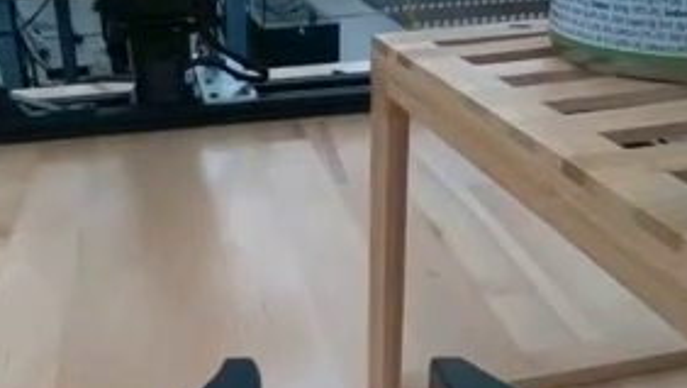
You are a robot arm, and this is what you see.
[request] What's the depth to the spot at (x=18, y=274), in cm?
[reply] 46.9 cm
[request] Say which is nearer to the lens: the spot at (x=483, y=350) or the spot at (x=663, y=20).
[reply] The spot at (x=663, y=20)
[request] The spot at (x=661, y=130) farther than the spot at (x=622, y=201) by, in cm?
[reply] 4.4 cm
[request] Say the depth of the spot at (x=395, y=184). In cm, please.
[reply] 33.0 cm
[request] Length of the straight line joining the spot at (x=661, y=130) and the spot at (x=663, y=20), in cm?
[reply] 4.6 cm
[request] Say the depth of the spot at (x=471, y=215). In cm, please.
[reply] 55.6 cm
